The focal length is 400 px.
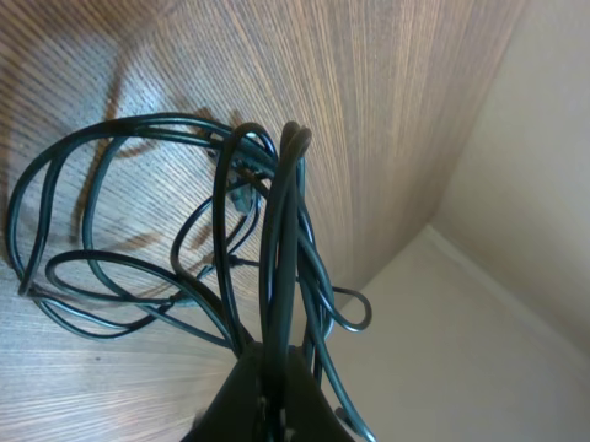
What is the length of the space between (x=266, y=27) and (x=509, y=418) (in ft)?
3.148

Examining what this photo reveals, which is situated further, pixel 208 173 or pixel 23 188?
pixel 208 173

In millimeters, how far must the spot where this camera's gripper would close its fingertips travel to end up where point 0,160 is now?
112

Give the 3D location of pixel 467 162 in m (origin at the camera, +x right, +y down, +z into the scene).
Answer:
(0.287, -0.097, 0.677)

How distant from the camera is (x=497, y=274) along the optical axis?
2.951 ft

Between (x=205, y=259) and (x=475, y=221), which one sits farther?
(x=475, y=221)

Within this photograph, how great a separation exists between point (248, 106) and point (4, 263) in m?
0.129

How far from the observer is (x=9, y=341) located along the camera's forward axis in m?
0.192

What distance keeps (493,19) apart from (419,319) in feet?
2.346

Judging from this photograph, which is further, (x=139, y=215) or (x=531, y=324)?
(x=531, y=324)

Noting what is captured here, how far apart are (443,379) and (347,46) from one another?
2.789 ft

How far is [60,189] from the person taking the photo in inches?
5.99

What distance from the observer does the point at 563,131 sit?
49.7 centimetres

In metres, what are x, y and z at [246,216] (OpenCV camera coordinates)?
(-0.034, -0.003, 0.274)

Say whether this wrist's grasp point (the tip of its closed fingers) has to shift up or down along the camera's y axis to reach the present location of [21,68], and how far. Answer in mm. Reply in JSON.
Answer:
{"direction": "up", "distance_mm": 79}

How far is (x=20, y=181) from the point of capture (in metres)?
0.136

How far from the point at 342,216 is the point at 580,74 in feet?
0.949

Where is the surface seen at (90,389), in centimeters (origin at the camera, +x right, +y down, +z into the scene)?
(-15.7, 13.0, 29.6)

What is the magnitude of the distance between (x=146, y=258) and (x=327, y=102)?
5.73 inches

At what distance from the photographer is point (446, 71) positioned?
35.9 cm

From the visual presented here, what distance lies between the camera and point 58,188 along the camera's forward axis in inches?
5.97

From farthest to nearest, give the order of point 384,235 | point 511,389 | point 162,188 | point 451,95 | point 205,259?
point 511,389
point 384,235
point 451,95
point 205,259
point 162,188

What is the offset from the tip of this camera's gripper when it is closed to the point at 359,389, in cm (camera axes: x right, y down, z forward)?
(14.9, 34.6, 80.5)

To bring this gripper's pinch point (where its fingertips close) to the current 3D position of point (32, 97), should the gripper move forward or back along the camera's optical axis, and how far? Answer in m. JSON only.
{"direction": "forward", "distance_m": 0.026}

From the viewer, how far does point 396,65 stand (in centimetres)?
28.2

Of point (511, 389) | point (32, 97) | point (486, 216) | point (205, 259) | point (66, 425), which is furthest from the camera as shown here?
point (511, 389)

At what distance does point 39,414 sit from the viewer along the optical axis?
0.875 feet
